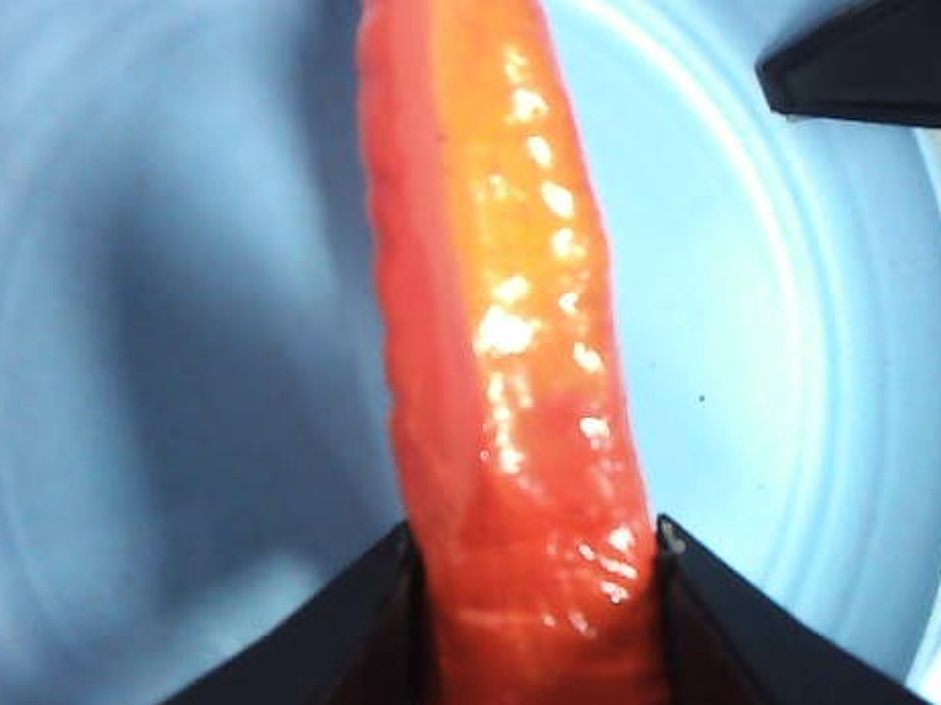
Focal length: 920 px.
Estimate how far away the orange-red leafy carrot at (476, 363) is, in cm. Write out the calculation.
True span ~ 3.0 cm
Edge pixels: (387, 372), (618, 350)
Span in the image = sqrt((618 - 387)**2 + (372 - 350)**2) = 232 px
Distance = focal length * true span / span in the image = 920 * 3.0 / 232 = 11.9 cm
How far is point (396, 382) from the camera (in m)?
0.120
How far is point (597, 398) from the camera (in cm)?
11.6
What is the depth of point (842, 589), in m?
0.204
